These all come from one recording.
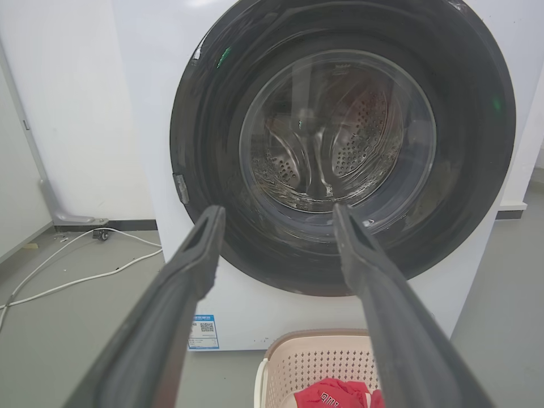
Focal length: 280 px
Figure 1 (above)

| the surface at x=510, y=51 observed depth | 36.3 cm |
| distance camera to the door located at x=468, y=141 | 38.3 cm |
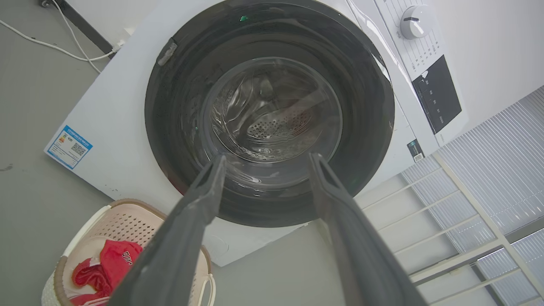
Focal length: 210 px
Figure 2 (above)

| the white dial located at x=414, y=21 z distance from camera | 37.8 cm |
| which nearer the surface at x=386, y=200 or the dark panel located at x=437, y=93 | The dark panel located at x=437, y=93 |
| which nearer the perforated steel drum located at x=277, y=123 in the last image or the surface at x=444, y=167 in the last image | The perforated steel drum located at x=277, y=123 in the last image |
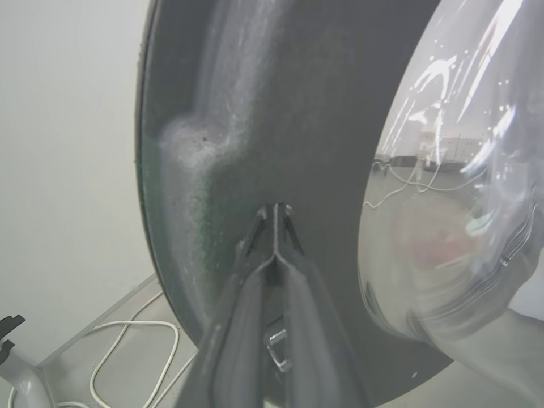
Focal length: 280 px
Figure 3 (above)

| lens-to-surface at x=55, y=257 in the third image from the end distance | 105.8 cm |
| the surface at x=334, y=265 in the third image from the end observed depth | 49.0 cm |
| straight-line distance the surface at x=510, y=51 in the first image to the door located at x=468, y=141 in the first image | 14.2 cm |
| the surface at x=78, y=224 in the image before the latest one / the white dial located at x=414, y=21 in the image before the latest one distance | 84.8 cm |
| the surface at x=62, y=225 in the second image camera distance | 45.4 cm |
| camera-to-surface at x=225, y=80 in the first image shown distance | 37.6 cm |
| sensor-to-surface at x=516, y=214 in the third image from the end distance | 113.8 cm |
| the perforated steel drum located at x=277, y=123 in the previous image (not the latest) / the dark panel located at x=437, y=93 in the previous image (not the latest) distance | 38.1 cm |
